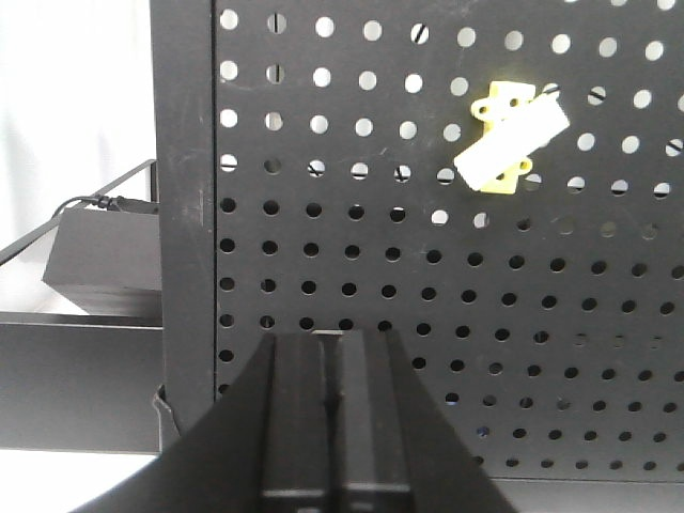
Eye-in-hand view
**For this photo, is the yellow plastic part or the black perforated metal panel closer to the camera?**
The yellow plastic part.

